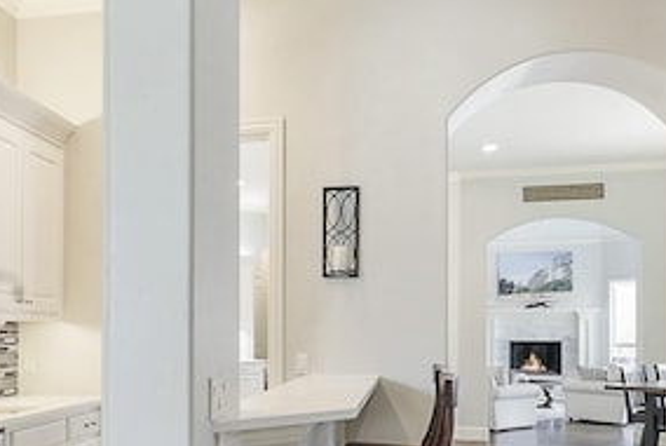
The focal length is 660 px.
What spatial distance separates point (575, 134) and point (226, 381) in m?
5.96

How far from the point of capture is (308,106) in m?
3.68

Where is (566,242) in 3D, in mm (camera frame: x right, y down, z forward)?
(4344, 482, 12872)

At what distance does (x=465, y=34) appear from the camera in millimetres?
3661

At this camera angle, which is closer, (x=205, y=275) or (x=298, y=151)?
(x=205, y=275)

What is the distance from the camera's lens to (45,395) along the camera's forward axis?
11.7 ft

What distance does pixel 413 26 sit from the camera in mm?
3703

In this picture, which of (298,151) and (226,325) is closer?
(226,325)

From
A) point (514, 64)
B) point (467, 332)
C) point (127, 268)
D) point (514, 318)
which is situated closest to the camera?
point (127, 268)

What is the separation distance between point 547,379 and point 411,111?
8.63 meters

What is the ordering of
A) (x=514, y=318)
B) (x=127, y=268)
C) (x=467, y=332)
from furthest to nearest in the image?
(x=514, y=318) → (x=467, y=332) → (x=127, y=268)

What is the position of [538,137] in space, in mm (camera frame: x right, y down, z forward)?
(2005, -782, 6946)

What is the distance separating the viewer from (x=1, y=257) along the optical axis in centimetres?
316

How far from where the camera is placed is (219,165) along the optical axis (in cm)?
180

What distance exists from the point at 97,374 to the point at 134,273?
2.35 meters

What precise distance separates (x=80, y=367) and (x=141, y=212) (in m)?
2.45

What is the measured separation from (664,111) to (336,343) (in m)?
2.16

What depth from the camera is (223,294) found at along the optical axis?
1775mm

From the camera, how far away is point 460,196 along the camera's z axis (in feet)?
27.1

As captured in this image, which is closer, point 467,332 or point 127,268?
point 127,268

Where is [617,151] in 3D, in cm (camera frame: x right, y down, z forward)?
(303, -69, 756)

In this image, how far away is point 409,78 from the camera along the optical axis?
366 centimetres

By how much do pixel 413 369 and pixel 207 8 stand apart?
220 cm
